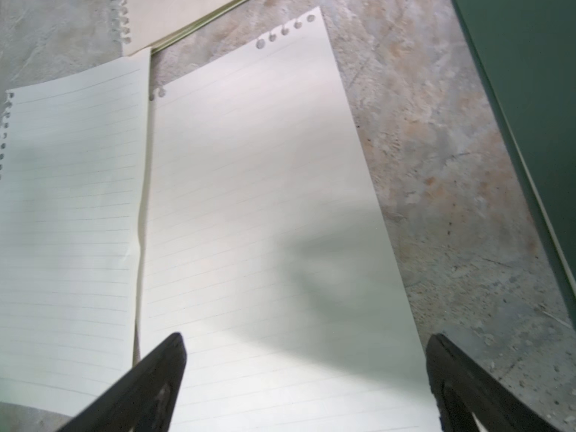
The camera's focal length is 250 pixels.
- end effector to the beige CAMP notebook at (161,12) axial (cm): 19.2
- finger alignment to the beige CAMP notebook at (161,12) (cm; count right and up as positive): -12.1, 13.0
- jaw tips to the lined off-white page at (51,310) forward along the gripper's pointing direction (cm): 7.7
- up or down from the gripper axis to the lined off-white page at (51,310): down
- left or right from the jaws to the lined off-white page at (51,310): left
